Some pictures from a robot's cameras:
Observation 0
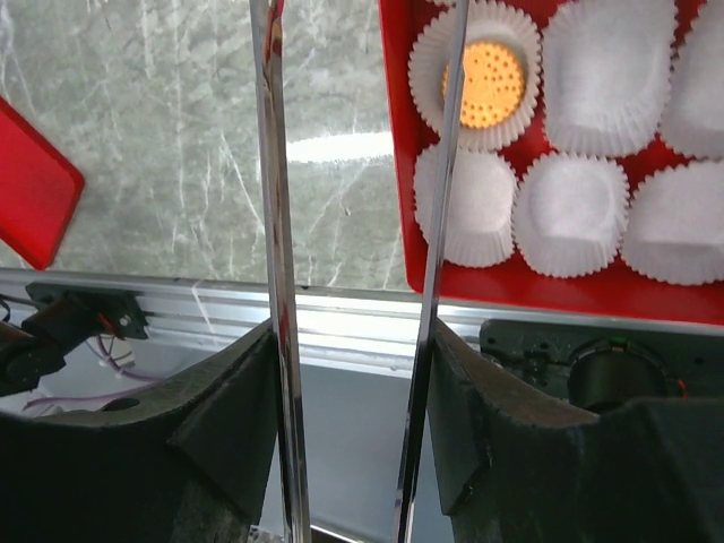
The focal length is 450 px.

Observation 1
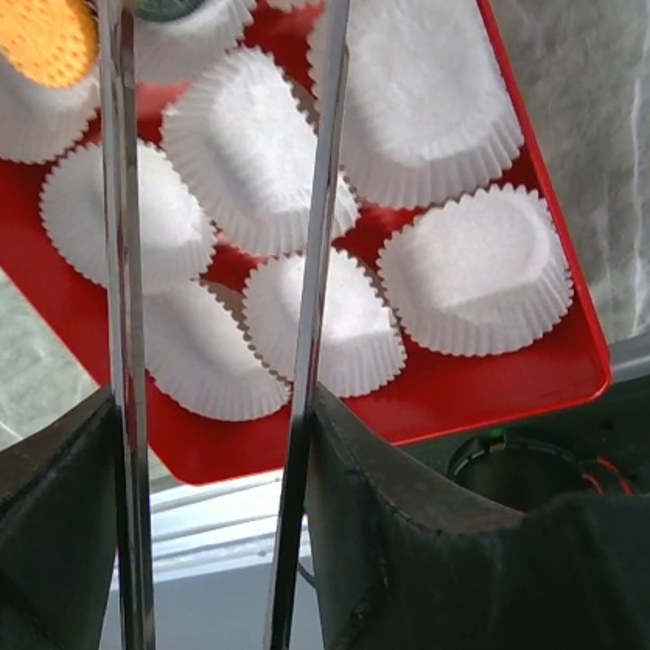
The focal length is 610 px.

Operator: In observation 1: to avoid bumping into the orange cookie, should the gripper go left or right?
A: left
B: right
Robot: B
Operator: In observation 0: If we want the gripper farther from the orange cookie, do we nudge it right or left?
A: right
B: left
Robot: B
